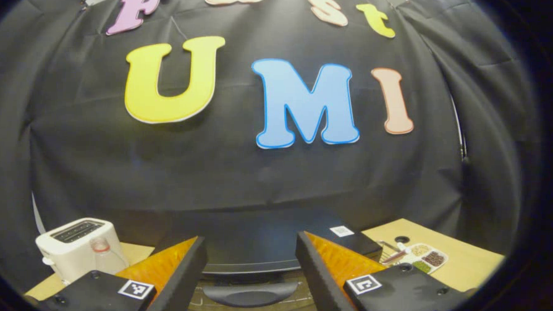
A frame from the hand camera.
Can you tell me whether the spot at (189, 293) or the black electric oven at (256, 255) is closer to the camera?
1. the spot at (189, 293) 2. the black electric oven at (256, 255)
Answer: 1.
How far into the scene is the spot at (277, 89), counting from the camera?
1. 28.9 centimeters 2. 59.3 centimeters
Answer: 2.
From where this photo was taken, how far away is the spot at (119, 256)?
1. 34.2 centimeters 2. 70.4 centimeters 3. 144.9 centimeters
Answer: 1.
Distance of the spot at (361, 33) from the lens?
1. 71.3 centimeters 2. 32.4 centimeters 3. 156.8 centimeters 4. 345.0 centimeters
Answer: 1.
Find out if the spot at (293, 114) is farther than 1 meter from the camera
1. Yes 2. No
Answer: 2.
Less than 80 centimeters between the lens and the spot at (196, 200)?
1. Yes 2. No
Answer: 1.
